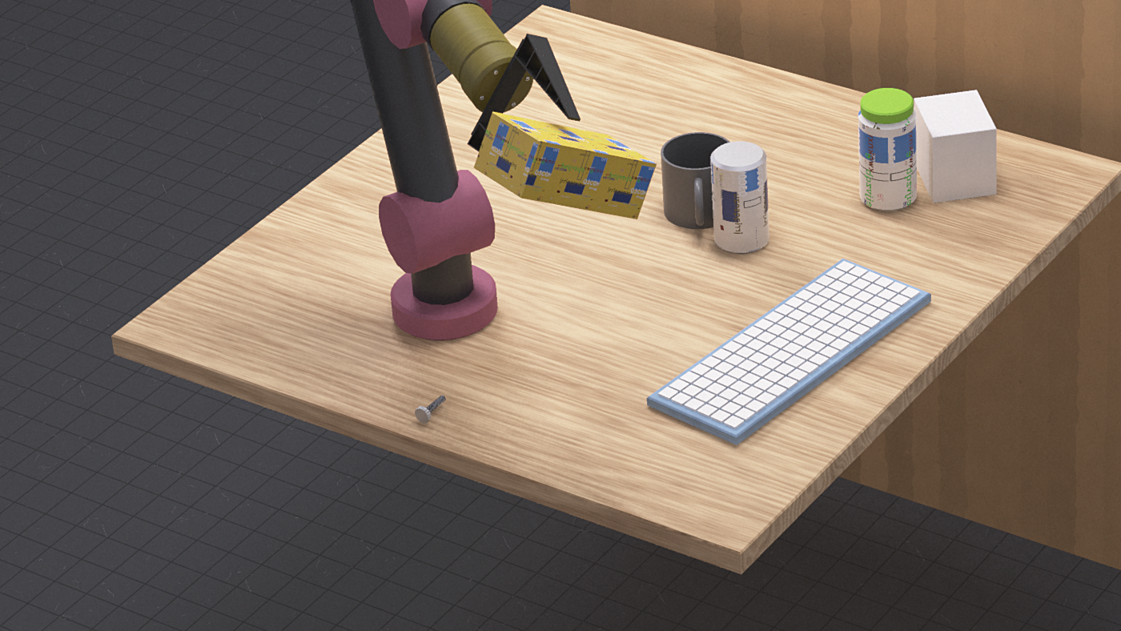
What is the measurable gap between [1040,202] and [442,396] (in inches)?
31.62

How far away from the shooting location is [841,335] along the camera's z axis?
14.303 feet

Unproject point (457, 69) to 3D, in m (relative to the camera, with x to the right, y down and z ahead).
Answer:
(-0.112, -0.268, 4.145)

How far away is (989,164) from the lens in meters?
4.594

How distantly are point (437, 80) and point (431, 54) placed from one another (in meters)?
0.091

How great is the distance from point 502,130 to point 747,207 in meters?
0.588

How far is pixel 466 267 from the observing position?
4417mm

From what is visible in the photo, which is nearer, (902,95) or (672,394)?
(672,394)

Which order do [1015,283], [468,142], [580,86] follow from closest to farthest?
[468,142] → [1015,283] → [580,86]

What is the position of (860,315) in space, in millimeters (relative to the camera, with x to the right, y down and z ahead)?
(345, 0, 4386)

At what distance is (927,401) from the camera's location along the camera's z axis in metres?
5.157

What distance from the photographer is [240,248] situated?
462.1cm

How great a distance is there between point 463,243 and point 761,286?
366 millimetres

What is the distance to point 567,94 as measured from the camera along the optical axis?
405.0 cm

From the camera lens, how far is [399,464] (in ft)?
17.757

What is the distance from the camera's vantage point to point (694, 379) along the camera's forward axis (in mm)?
4298

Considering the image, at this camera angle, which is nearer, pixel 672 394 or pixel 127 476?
pixel 672 394
